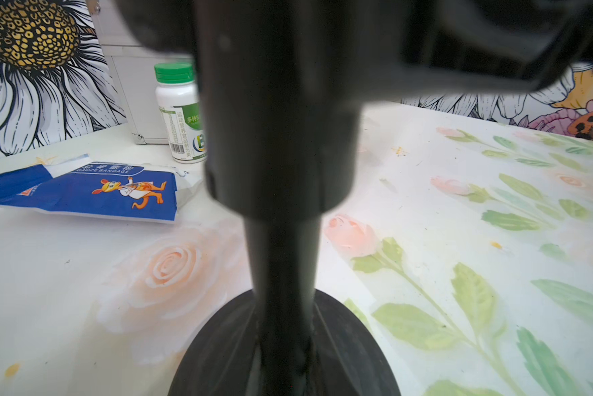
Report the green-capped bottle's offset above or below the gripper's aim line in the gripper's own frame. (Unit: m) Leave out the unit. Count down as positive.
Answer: -0.044
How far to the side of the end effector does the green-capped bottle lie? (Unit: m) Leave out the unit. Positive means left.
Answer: 0.128
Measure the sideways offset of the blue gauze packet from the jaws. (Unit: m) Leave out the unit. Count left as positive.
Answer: 0.172
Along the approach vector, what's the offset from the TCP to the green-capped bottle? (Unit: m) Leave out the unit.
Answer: 0.211
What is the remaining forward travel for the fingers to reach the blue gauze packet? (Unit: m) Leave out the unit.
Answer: 0.110
